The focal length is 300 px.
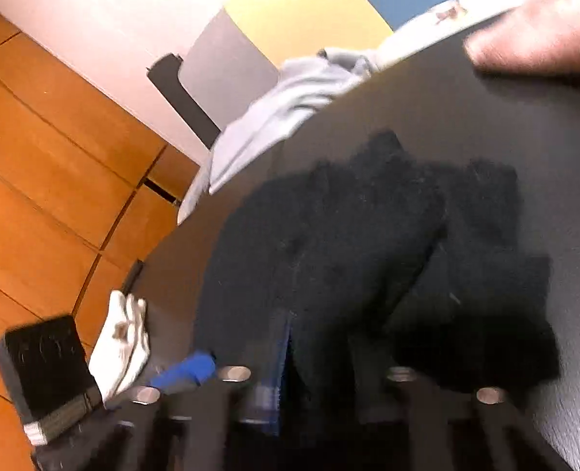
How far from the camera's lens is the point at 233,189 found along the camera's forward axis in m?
0.603

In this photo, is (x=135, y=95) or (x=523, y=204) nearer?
(x=523, y=204)

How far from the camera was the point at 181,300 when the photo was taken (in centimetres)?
50.5

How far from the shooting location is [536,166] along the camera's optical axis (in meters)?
0.151

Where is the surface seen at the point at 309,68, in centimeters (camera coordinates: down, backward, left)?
(-48.9, -77.8, -4.9)

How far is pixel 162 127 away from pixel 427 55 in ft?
4.898

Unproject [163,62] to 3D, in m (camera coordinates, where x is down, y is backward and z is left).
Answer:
(-0.756, -1.081, 0.573)

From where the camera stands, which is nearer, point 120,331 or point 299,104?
point 120,331

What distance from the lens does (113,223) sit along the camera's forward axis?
120.0 centimetres

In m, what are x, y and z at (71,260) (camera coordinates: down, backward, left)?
(0.104, -1.011, 0.924)

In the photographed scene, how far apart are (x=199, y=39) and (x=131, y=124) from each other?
0.709 metres

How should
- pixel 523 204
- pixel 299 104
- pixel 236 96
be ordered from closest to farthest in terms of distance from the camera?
1. pixel 523 204
2. pixel 299 104
3. pixel 236 96

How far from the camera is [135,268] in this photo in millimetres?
981

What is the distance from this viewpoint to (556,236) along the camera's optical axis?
122 mm

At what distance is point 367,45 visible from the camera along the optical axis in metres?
0.765

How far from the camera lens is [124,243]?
47.71 inches

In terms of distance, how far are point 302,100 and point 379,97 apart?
435mm

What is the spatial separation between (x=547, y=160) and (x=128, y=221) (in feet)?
4.741

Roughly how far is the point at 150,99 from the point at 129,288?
0.965 meters

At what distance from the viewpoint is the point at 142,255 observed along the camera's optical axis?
1.256 meters

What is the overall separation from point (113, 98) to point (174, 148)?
480 mm

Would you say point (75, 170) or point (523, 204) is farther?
point (75, 170)

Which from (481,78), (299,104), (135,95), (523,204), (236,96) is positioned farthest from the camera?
(135,95)
